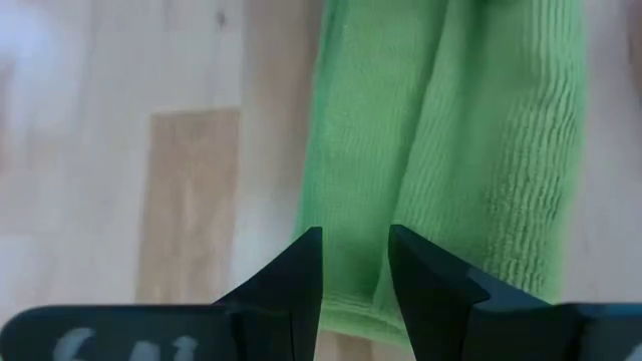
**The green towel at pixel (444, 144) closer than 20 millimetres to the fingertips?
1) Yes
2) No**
2

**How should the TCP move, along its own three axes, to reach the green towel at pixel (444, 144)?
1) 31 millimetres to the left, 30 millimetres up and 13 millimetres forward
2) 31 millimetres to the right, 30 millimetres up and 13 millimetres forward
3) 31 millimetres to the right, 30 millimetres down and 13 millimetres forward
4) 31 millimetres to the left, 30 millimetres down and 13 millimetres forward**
2

